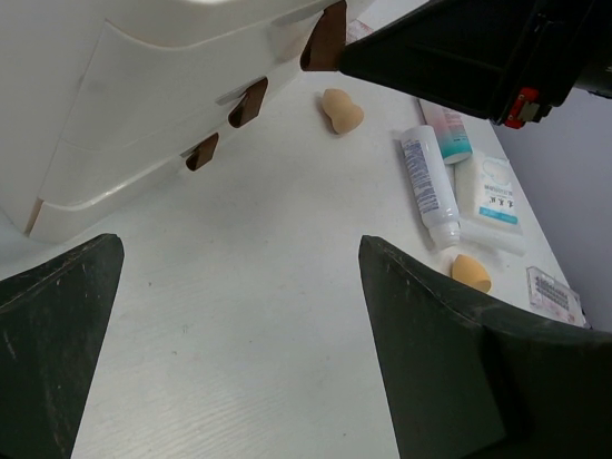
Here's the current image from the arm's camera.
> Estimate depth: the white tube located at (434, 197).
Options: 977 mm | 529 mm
529 mm
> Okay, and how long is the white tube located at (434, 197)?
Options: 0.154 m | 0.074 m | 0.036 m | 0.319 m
0.154 m
